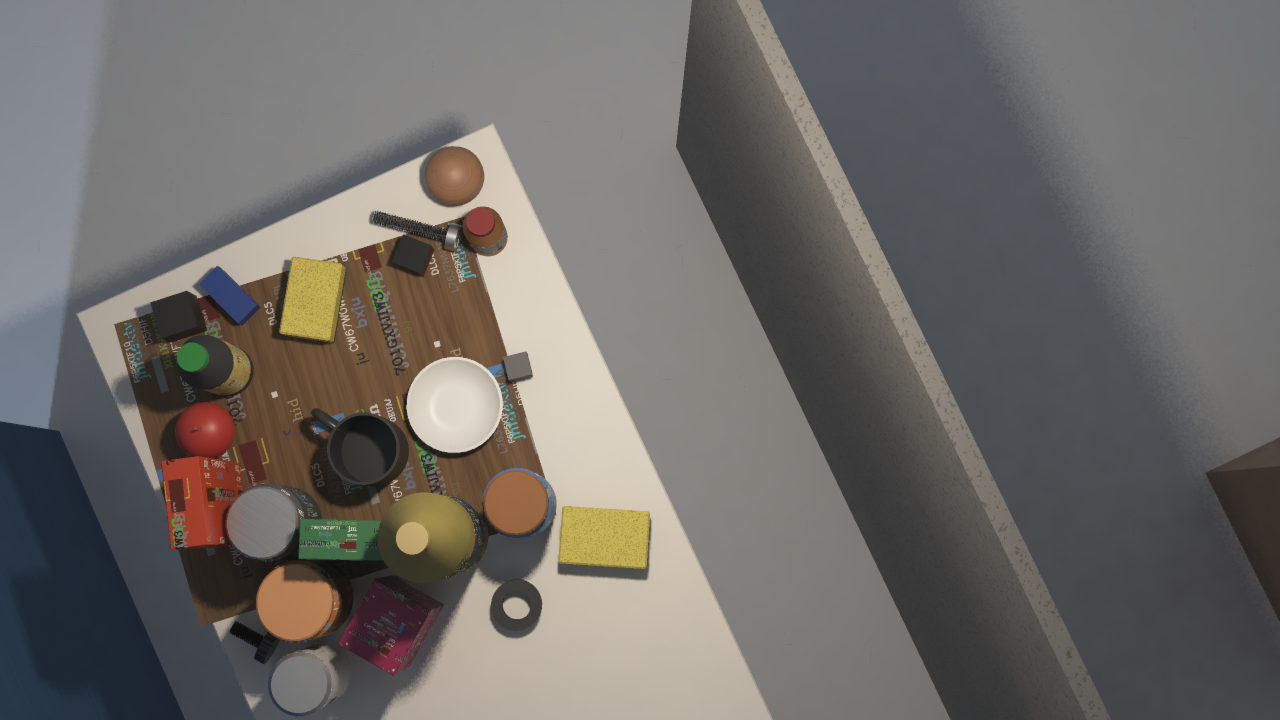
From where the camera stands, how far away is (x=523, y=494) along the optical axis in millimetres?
1741

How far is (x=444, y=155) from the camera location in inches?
72.84

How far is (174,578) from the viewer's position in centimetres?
249.1

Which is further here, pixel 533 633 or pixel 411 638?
pixel 533 633

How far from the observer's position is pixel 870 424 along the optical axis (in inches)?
77.56

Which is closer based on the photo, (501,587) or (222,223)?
(501,587)

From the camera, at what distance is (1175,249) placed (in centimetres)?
254.4

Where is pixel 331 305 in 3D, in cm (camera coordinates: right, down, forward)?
(-34.2, -6.0, 186.0)

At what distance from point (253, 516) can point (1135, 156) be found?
1491 mm

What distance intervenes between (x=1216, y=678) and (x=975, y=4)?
1.076 metres

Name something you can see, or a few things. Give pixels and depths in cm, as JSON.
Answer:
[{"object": "jar", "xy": [304, 600], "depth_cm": 174.4}, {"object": "block", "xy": [413, 255], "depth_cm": 186.6}]

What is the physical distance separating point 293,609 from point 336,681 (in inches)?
3.60

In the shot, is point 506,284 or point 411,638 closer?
point 411,638

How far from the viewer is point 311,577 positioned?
5.728 ft

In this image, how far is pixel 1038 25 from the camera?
2578 mm

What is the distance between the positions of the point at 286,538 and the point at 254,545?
3.4 cm

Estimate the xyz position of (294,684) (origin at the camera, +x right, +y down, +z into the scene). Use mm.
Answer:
(-357, 335, 1733)

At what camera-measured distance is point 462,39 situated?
2.572 metres
